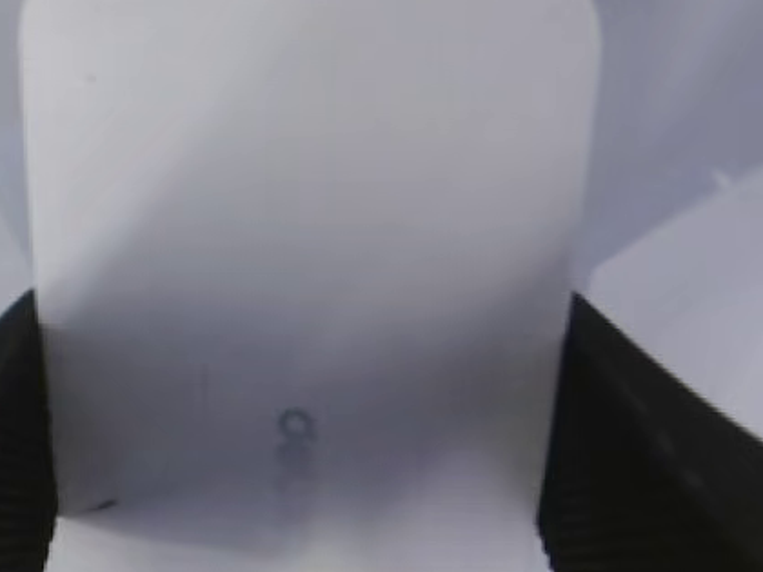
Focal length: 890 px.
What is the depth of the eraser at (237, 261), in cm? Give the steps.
True span ~ 6.0 cm
Opposite edges: (35, 261), (569, 261)
Span in pixels = 569 - 35 = 534 px
Depth = focal length * true span / span in pixels = 890 * 6.0 / 534 = 10.0 cm
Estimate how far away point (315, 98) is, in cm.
9.5
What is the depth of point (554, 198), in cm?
9.8
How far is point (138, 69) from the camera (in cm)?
9.5
